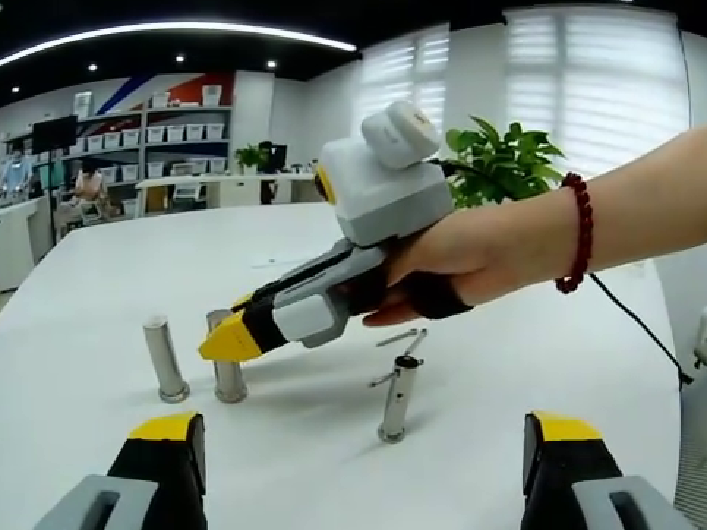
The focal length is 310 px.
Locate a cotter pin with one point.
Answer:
(385, 378)

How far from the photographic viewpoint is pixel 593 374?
9.60 inches

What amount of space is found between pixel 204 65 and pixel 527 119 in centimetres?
502.2

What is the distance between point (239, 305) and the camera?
210 mm

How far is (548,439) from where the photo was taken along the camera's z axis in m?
0.07

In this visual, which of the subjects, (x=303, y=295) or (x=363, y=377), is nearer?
(x=303, y=295)

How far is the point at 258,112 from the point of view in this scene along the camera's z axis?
15.705 feet

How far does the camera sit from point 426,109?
3.10 meters

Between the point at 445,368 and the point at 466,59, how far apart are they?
3.37m

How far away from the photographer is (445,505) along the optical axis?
13.1cm

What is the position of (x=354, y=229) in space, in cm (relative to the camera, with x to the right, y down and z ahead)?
(0.1, -2.0, 16.8)

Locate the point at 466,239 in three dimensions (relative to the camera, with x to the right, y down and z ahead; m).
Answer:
(0.063, -0.015, 0.164)

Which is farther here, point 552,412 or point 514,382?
point 514,382

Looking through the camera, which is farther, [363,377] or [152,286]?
[152,286]

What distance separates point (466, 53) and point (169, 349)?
11.544ft

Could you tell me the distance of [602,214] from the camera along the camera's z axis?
138 millimetres

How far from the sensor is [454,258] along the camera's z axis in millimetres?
167

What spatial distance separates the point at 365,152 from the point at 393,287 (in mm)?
89
